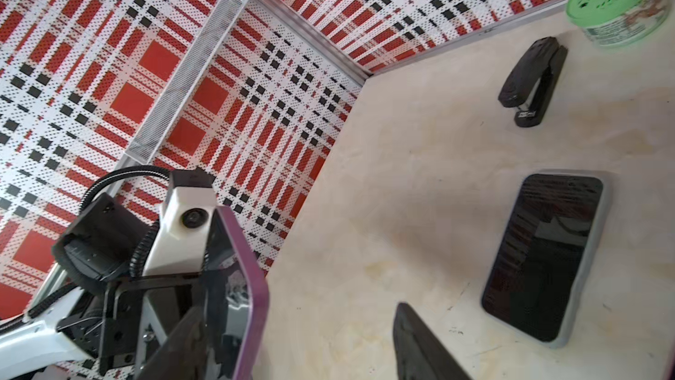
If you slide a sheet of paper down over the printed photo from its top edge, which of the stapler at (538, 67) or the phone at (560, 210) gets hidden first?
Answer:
The stapler
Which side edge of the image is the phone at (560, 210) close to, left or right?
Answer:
Right
